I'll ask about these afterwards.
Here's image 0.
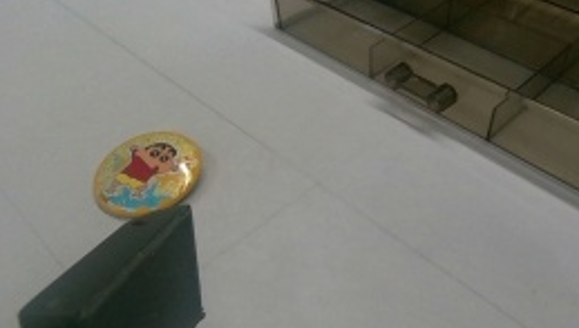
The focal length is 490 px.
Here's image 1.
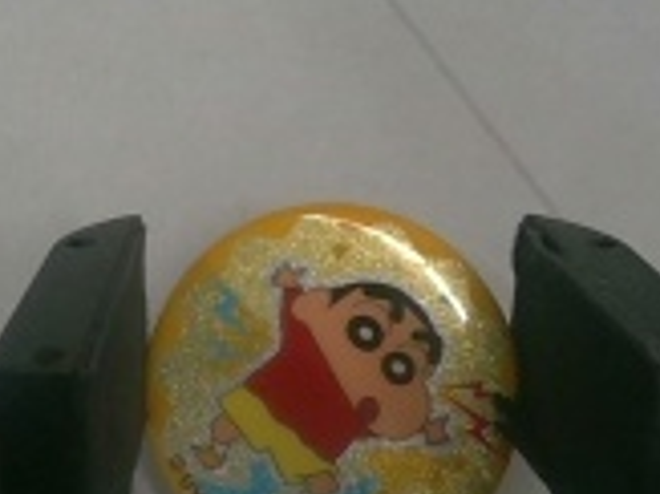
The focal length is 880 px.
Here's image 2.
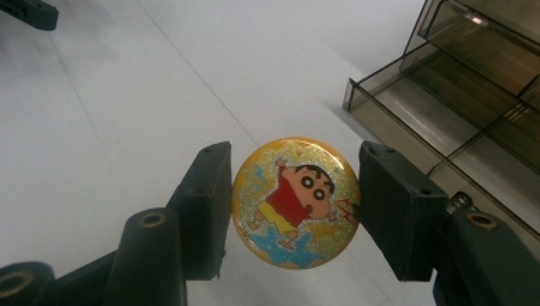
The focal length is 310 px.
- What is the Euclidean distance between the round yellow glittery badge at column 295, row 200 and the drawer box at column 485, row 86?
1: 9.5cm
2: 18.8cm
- 2
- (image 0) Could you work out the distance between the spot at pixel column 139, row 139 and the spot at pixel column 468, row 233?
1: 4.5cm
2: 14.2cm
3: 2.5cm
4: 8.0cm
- 2
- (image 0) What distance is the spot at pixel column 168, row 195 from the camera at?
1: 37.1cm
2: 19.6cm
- 2
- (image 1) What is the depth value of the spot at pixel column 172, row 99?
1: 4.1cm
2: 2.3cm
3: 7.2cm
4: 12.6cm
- 4
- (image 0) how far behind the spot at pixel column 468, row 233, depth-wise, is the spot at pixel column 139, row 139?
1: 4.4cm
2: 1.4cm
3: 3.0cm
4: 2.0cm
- 1
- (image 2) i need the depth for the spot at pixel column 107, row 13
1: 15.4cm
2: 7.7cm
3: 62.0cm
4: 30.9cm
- 4
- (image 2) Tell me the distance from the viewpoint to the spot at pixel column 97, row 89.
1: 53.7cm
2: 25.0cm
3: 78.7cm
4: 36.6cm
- 2
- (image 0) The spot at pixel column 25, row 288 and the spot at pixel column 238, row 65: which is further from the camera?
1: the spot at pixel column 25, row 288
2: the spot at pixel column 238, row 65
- 2
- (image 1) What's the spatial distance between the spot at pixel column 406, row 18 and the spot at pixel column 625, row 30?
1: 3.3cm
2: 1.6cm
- 1
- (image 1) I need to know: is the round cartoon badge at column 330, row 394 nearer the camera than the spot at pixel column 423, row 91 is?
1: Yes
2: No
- 1
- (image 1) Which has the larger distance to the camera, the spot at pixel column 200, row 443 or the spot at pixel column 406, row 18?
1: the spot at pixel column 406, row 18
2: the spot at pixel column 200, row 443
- 1
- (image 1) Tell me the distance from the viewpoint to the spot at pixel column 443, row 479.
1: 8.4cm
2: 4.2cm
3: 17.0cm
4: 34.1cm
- 1
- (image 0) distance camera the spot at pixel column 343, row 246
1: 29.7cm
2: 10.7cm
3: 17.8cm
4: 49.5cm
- 3
